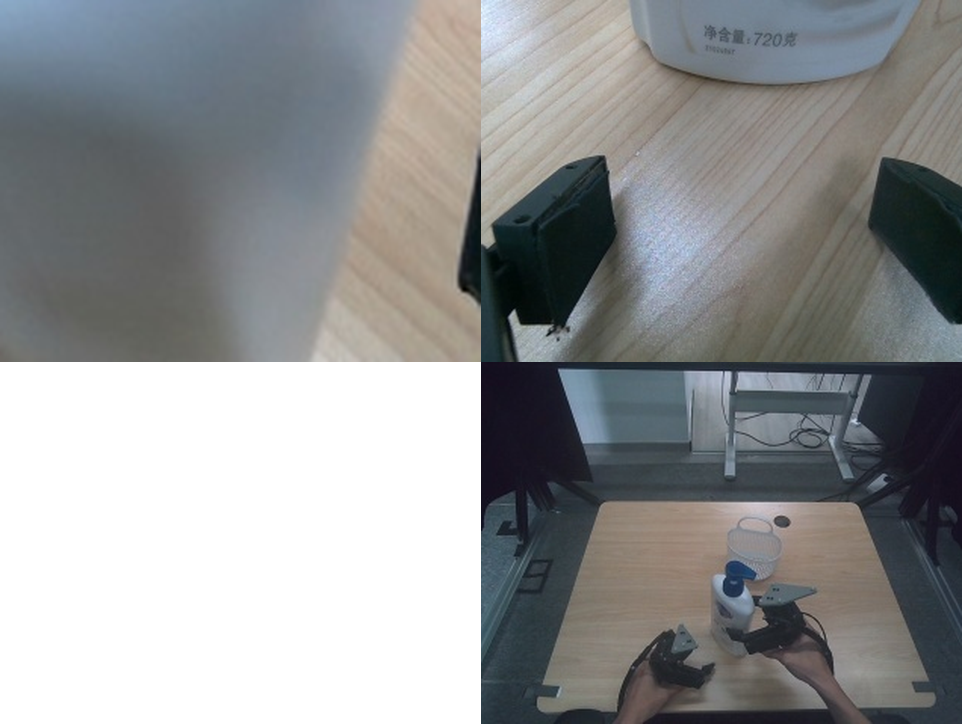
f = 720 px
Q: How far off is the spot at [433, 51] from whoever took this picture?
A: about 0.302 m
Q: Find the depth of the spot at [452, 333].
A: about 0.233 m
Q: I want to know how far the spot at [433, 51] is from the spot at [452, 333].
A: about 0.119 m
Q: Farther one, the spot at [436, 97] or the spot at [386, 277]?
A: the spot at [436, 97]
